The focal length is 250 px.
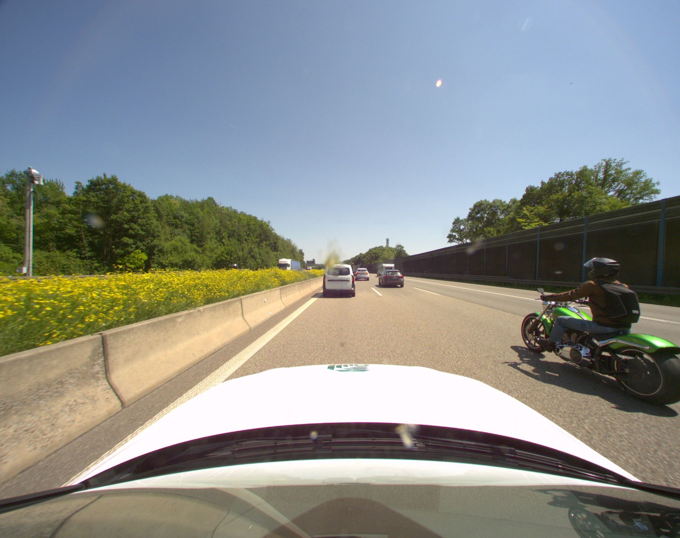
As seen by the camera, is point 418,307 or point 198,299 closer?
point 198,299

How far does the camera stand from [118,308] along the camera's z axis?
10.4 ft

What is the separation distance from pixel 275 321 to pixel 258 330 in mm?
1155

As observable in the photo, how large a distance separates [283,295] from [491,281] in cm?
2233

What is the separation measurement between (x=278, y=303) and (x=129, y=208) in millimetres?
30752

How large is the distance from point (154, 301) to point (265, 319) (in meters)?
3.85

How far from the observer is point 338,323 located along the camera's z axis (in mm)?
7157

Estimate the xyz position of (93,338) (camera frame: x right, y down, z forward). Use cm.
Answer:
(-266, 74, 269)

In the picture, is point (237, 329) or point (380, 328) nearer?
point (237, 329)

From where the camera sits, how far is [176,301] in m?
4.40

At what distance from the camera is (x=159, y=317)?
3.76 metres

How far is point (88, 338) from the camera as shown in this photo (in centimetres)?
265

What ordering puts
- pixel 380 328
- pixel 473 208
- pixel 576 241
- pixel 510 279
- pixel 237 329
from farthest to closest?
pixel 473 208 > pixel 510 279 > pixel 576 241 > pixel 380 328 > pixel 237 329

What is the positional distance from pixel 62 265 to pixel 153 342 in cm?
3489

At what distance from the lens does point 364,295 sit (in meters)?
14.5

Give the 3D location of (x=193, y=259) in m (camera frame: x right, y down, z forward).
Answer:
(-22.23, -1.22, 37.33)

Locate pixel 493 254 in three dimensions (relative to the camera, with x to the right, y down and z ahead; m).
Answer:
(15.75, -1.38, 26.88)

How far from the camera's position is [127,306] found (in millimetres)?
3606

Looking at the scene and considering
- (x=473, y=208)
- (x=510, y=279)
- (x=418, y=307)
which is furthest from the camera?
(x=473, y=208)

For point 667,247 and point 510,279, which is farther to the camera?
point 510,279

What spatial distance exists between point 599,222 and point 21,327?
2320 centimetres

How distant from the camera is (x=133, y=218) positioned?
29.7 m

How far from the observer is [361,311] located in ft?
30.0
